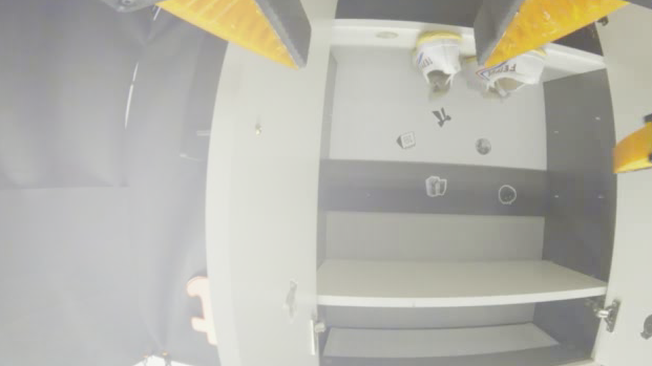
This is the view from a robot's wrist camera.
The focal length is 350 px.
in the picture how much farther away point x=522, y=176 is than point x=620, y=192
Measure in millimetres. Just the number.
297
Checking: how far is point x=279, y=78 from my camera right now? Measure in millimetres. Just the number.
267
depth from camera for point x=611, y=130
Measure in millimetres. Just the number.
400
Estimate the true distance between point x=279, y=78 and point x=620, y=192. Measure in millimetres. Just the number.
517
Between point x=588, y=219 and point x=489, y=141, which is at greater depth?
point x=489, y=141
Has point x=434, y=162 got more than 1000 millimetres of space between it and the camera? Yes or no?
No.
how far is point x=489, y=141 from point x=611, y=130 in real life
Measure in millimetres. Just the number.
302
